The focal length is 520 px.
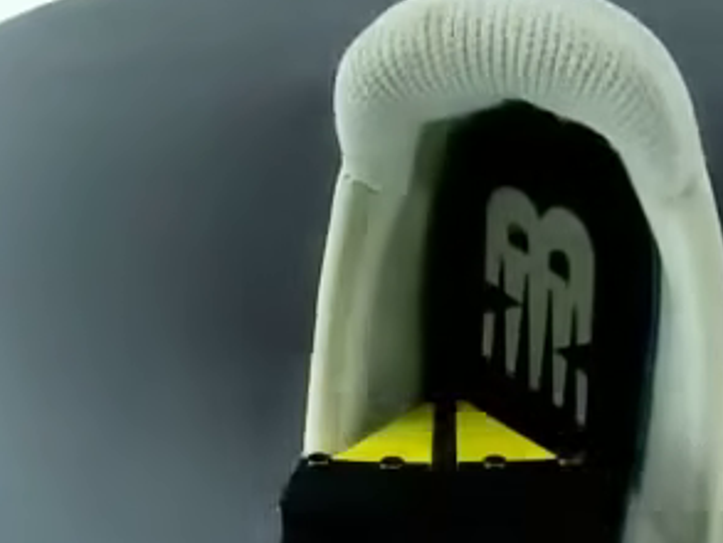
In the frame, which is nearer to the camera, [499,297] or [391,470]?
[391,470]

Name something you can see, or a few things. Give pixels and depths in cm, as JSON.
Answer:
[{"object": "black insole", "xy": [544, 297], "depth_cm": 12.0}, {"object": "white heel collar", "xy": [509, 58], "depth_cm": 7.7}]

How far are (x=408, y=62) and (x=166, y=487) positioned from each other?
21.0 centimetres

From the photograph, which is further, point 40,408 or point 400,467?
point 40,408

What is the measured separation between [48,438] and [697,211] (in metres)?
0.300

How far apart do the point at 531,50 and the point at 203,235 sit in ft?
0.502

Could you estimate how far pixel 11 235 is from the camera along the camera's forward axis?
23.9 centimetres

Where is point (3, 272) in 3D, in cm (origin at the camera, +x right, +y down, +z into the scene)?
(-20.2, 0.8, 24.2)

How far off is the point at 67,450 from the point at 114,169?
0.147m

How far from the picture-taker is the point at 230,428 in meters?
0.199

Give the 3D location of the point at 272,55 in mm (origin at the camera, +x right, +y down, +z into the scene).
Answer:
(-36, -81, 187)

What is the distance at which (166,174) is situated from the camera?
203mm

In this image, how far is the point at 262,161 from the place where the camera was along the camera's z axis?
0.189 metres

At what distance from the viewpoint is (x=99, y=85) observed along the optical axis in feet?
0.706

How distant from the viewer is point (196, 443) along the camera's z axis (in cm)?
20.5

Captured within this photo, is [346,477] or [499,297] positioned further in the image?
[499,297]

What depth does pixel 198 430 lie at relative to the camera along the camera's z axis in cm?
20.4

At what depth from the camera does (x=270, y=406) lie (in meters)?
0.193
